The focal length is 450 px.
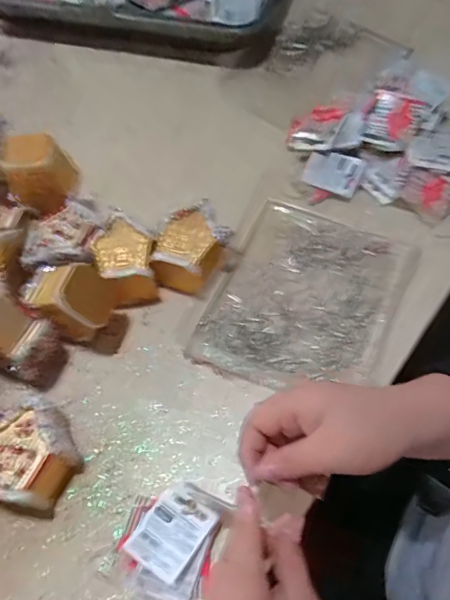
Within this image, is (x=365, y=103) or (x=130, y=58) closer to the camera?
(x=365, y=103)

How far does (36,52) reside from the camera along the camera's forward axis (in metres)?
0.67

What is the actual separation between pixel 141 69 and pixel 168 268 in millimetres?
323

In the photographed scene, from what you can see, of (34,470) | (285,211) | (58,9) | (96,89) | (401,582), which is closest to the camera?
(34,470)

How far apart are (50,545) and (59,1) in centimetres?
71.0

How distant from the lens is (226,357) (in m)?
0.41

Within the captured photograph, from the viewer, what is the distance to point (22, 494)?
310mm

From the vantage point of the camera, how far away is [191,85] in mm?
595

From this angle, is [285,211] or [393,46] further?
[393,46]

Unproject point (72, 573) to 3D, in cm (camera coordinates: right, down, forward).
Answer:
(-11.6, 20.8, 31.5)

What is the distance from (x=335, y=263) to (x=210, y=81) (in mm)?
299

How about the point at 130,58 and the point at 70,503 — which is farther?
the point at 130,58

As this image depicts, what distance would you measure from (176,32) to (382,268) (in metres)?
0.44

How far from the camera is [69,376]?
0.41 meters

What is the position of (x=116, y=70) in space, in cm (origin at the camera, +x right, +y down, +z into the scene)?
(-13.7, -28.4, 63.0)

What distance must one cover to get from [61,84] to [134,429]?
47.7cm

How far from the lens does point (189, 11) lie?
0.67 m

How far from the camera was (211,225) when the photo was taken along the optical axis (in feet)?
1.45

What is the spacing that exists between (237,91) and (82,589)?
0.56 meters

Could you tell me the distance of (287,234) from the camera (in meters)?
0.48

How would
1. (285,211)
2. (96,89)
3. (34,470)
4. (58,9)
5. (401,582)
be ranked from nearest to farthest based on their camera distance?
(34,470) < (401,582) < (285,211) < (96,89) < (58,9)

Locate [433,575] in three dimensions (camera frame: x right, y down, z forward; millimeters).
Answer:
(172, 227, 332)

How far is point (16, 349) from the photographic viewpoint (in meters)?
0.37
